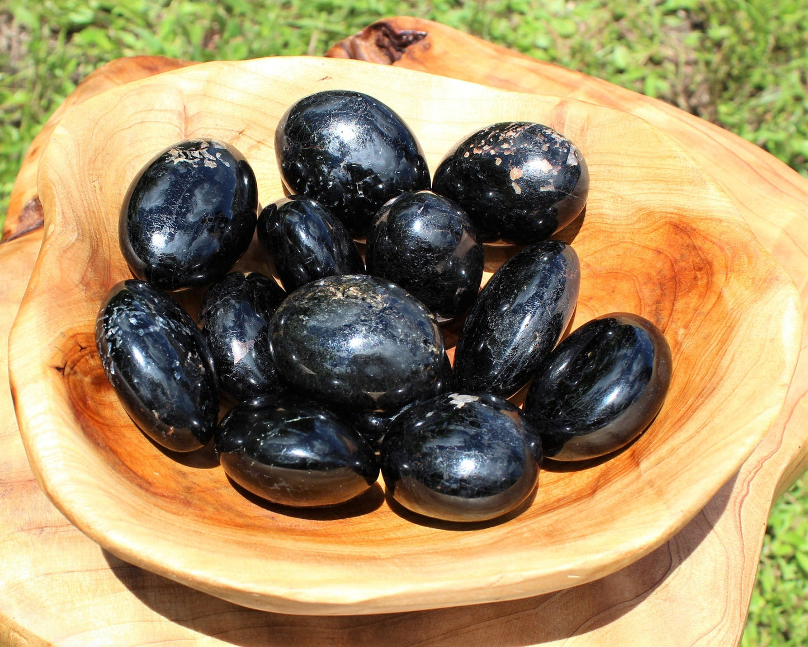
A grasp on the polished black stone at [357, 342] requires a jaw opening of about 5.9 cm.
Lengthwise, the black tourmaline stone at [158, 365] comes in at around 6.2 cm.
To fit around the black tourmaline stone at [158, 365], the fingers should spread 3.5 cm.
The actual distance between the black tourmaline stone at [158, 365] and the polished black stone at [357, 342] is close to 6.7 cm.
From the viewpoint of this photo, the black tourmaline stone at [158, 365] is 38.8 cm away.
